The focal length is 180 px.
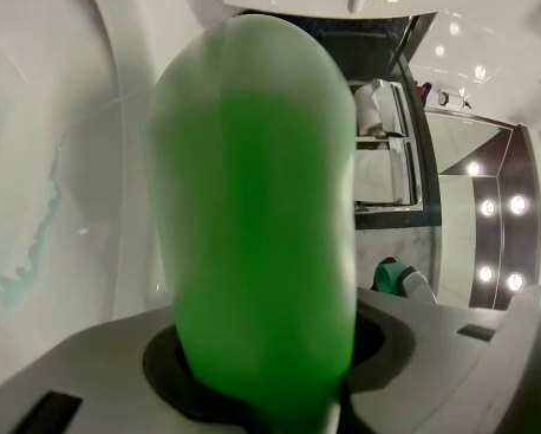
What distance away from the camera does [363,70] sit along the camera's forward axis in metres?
0.31

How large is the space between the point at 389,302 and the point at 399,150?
0.36 meters

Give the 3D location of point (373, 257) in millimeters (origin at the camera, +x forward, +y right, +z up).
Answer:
(326, 205, -86)

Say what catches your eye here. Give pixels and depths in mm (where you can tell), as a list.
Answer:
- green bottle [256,251]: 48 mm
- bowl wall [8,192]

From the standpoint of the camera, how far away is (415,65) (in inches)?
14.43

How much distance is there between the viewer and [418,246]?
306 millimetres

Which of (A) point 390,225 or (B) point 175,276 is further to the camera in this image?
(A) point 390,225

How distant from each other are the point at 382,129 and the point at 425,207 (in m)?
0.19

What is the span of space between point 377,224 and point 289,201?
346 millimetres

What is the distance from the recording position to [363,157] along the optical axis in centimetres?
29.4

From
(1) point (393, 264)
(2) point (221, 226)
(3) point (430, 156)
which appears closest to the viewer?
(2) point (221, 226)

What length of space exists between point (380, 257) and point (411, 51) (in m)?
0.63

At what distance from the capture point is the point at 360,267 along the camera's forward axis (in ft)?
1.08

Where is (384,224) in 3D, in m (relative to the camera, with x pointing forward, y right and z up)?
(0.320, 0.228, -0.020)

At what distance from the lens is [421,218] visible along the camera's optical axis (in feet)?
0.99

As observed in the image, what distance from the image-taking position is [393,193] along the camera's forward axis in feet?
0.95

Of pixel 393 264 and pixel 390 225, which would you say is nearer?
pixel 393 264

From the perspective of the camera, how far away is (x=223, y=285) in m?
0.05
